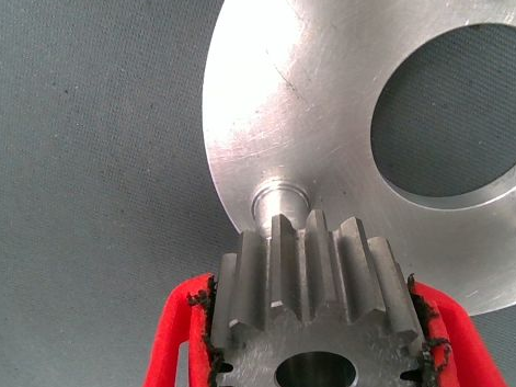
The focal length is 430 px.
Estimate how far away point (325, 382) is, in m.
0.085
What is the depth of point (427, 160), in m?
0.124
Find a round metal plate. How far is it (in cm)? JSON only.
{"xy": [333, 2], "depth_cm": 9.9}
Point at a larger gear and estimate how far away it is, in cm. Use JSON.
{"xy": [317, 332], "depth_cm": 7.4}
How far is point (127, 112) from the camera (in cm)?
11.6
